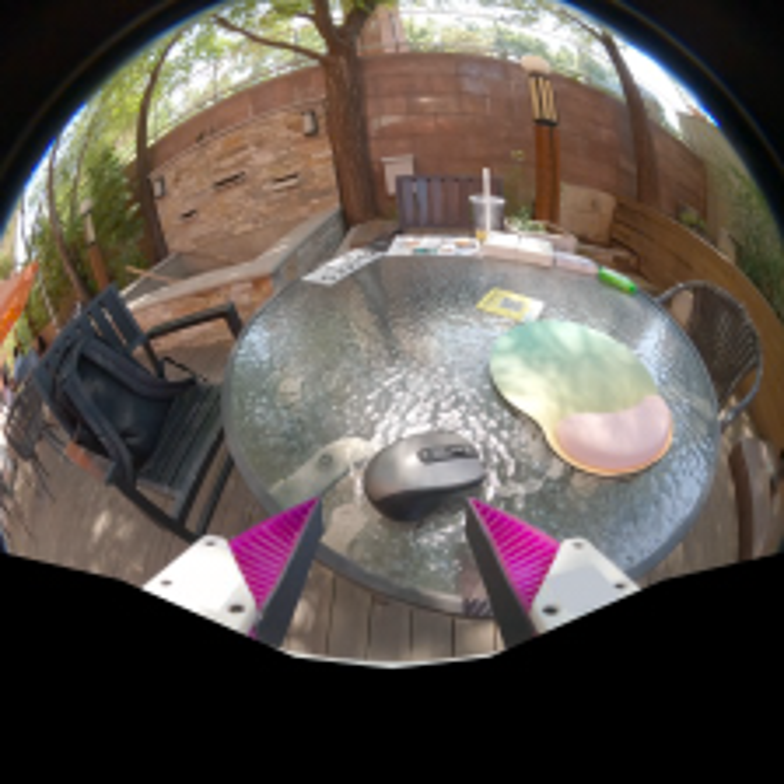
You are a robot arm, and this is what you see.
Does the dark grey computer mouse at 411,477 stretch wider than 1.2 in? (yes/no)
Yes

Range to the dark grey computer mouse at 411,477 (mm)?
207 mm

